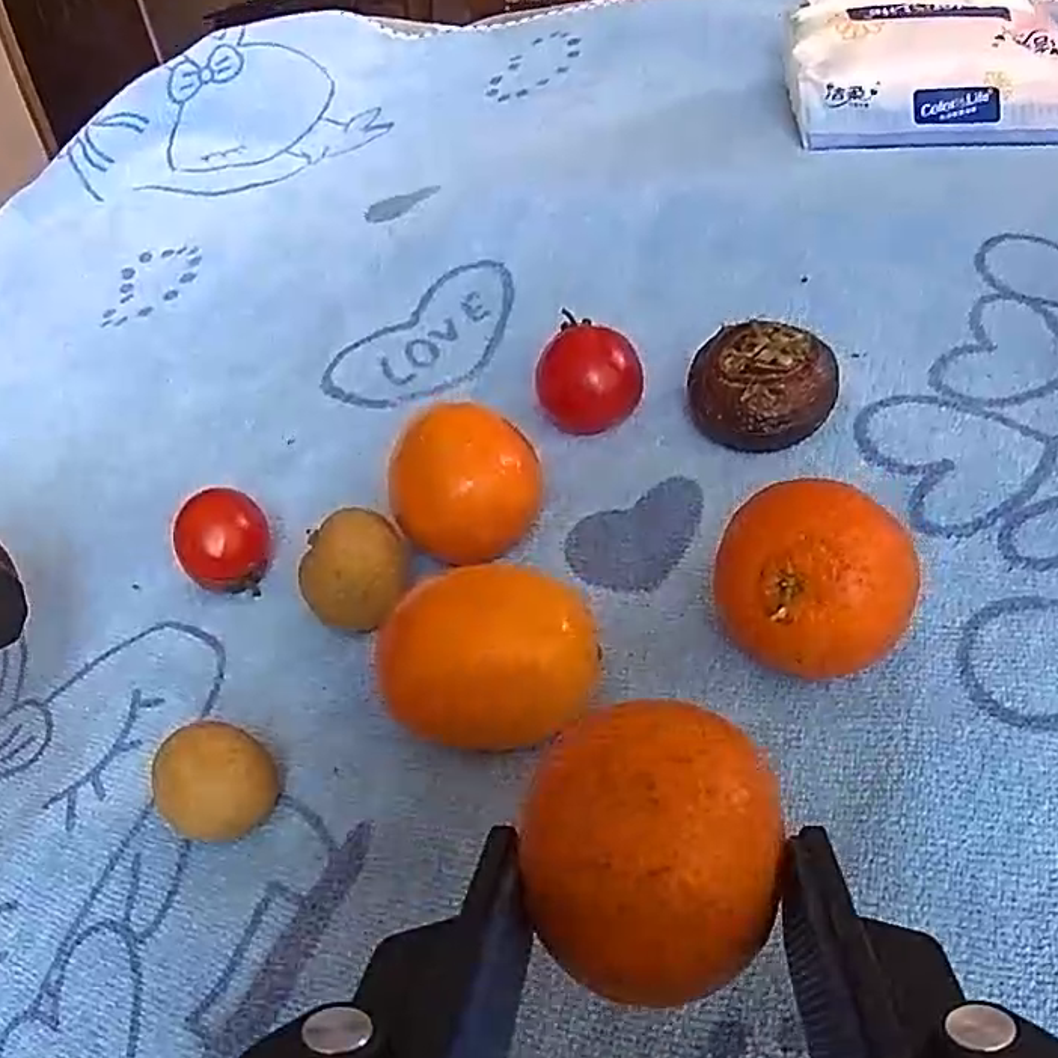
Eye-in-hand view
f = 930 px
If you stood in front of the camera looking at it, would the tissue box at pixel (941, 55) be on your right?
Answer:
No
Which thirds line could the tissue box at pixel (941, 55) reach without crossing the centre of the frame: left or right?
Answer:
Right
